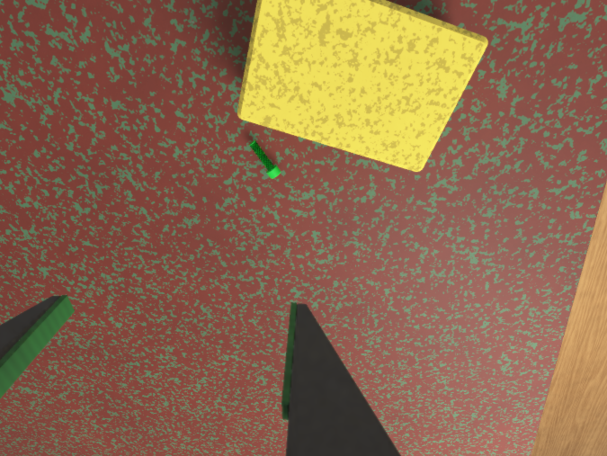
### Can you measure the surface at (201, 253) to the bolt located at (264, 159)?
0.090 m

### Estimate, in the real 3D scene, the distance from the sponge located at (355, 72) to the surface at (250, 134).
0.078 m

### Distance of the bolt located at (264, 159) from the lens?
0.198 m

### Which of the sponge located at (355, 72) and the surface at (117, 282) is at the front, depth-wise?
The sponge located at (355, 72)

